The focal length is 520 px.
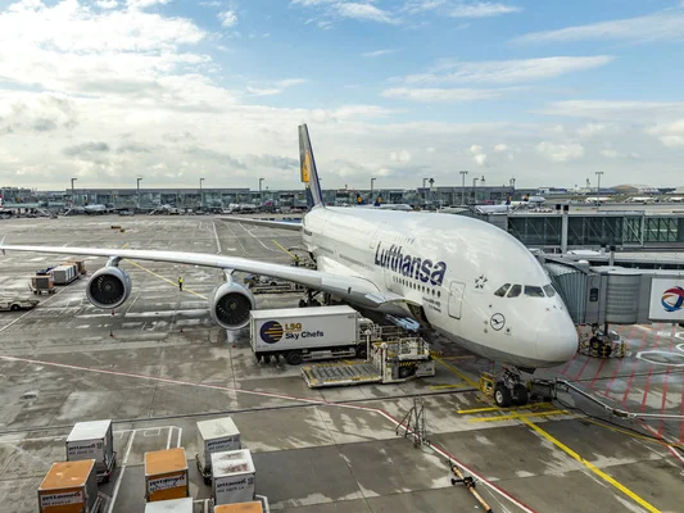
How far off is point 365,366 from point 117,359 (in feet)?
35.9

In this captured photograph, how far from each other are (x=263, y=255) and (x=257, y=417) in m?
43.4

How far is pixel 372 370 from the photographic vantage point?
20.5 metres

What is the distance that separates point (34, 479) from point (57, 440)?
2.16 meters

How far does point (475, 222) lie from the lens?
19.9 metres

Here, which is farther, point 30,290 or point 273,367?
point 30,290

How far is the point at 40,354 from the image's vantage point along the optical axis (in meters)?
23.2

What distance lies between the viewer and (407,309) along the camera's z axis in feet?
66.9

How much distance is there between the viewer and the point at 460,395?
18.7 meters

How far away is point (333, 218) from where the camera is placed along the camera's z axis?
3443 cm

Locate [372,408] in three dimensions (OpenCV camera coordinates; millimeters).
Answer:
(1026, 5100, 17423)

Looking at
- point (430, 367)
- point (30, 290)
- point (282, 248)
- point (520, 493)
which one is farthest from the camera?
point (282, 248)

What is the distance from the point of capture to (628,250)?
3711 centimetres

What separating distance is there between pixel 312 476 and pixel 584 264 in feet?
47.7

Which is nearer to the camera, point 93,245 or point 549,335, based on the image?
point 549,335

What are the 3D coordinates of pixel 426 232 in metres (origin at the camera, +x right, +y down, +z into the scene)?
(3.36, -0.94, 20.72)

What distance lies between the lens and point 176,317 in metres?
30.6

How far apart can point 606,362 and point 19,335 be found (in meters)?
28.4

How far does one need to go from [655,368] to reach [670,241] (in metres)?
19.8

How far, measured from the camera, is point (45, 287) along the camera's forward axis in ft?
123

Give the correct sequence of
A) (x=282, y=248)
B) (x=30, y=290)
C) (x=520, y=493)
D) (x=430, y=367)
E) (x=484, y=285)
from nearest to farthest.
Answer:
(x=520, y=493)
(x=484, y=285)
(x=430, y=367)
(x=30, y=290)
(x=282, y=248)

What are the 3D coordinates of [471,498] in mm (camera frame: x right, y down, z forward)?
(3055, 5713, 12334)

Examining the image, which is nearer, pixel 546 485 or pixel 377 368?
pixel 546 485
